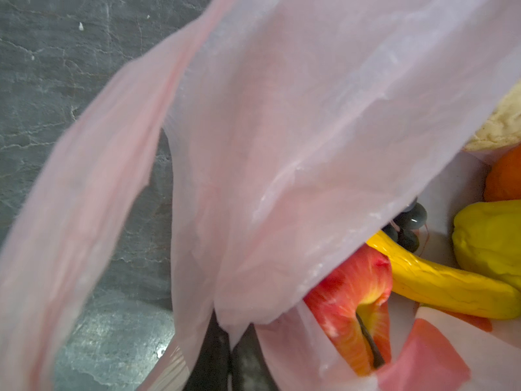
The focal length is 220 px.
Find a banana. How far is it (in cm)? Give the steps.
Pixel: (446, 283)
Edge pixels: (433, 305), (449, 267)
Apparent span = sqrt((449 - 433)**2 + (305 - 267)**2) = 41 px
Real span ~ 2.8 cm
Depth = focal length * real span / apparent span = 220 * 2.8 / 41 = 15.0 cm
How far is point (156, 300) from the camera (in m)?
0.131
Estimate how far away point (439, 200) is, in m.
0.192
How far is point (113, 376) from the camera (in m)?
0.122
